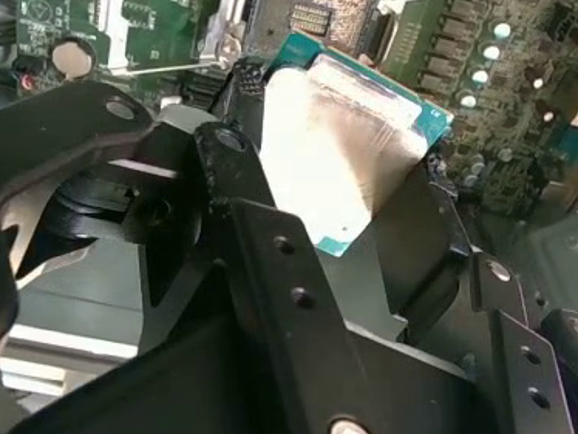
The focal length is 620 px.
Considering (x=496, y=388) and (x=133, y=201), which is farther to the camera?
(x=133, y=201)

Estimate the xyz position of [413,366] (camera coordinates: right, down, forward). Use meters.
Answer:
(0.017, 0.021, 0.086)

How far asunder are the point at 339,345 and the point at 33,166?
0.047 meters

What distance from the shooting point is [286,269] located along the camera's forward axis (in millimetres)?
81

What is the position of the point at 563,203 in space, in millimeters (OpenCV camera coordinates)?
(150, -8, 335)

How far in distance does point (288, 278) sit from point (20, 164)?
0.126 feet

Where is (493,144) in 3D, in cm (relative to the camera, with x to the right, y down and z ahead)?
(11.5, -4.1, 34.3)

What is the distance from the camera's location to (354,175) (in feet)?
0.478

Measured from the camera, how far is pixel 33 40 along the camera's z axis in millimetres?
310

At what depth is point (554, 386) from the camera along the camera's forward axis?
87 millimetres

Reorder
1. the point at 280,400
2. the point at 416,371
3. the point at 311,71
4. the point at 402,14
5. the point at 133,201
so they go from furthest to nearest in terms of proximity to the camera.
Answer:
the point at 402,14 → the point at 311,71 → the point at 133,201 → the point at 416,371 → the point at 280,400

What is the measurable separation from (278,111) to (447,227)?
0.045 metres

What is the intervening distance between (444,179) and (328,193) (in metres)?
0.027

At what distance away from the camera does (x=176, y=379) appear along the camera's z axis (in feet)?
0.227

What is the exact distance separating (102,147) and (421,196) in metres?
0.074

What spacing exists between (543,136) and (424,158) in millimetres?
223

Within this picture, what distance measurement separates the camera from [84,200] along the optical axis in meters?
0.104

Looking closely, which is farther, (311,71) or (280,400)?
(311,71)

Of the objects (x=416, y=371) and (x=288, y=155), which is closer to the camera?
(x=416, y=371)

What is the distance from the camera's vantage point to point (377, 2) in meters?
0.290

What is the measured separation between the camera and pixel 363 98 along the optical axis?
139mm

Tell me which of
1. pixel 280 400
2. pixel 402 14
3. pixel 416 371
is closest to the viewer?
pixel 280 400

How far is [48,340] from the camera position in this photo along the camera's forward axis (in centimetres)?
22.7
